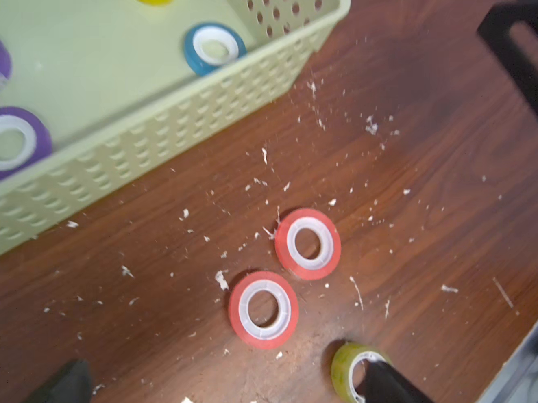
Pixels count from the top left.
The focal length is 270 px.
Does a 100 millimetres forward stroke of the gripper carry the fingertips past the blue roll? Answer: no
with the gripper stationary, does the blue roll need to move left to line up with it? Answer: no
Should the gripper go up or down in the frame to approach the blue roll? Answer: up
